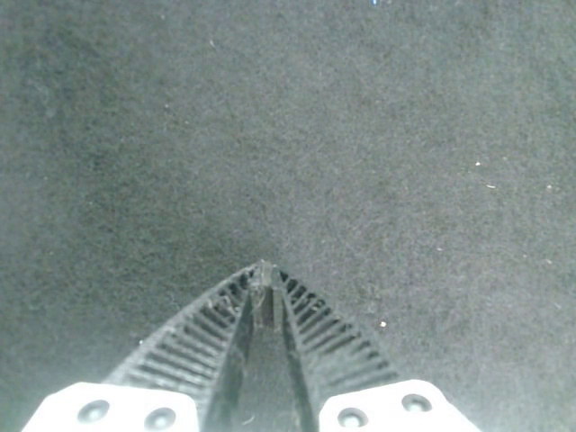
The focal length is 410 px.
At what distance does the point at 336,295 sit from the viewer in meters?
0.147

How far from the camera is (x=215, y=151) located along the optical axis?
156mm

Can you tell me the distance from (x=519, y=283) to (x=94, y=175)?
0.527 ft

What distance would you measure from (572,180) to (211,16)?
5.89 inches

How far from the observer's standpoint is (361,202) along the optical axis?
0.494 ft

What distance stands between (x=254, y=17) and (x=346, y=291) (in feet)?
0.368

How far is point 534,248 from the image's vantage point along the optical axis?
0.145 meters

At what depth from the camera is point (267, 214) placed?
15.2 centimetres

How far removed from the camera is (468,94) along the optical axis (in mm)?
154

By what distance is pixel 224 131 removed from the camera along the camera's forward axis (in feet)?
0.516

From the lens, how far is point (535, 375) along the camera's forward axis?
139 millimetres

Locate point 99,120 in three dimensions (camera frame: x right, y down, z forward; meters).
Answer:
(-0.072, -0.035, 0.160)

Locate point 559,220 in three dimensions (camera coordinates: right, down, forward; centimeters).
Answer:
(9.8, 0.3, 14.6)

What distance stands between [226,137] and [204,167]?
14 millimetres

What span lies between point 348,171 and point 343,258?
0.107ft

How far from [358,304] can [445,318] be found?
0.100ft

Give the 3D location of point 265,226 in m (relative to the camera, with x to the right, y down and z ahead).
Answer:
(-0.006, 0.006, 0.151)

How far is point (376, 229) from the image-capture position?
0.489 ft
